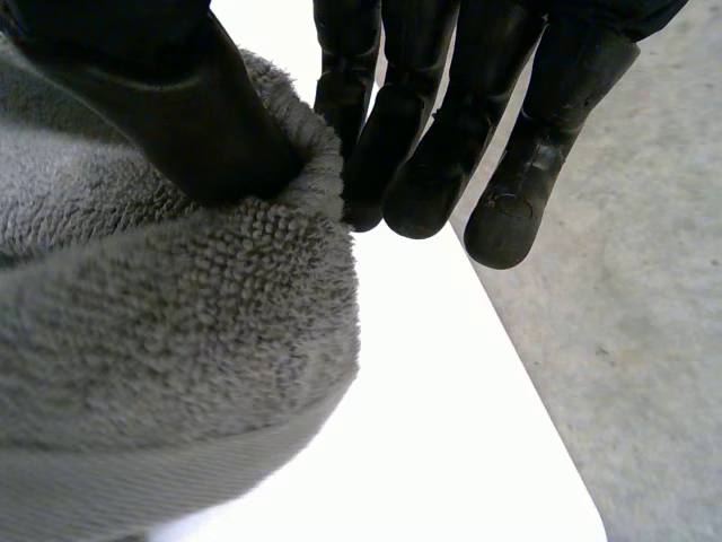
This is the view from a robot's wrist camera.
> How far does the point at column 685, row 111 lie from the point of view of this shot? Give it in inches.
The depth is 19.6 inches.
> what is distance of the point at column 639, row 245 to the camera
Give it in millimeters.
Depth: 541 millimeters.
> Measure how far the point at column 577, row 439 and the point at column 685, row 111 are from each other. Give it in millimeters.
Estimated: 439 millimeters.
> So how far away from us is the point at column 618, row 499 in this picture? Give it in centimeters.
Maybe 59.3 centimeters.
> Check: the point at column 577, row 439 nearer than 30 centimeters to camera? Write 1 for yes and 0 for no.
0
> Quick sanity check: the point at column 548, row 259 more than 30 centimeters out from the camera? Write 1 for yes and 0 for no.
1
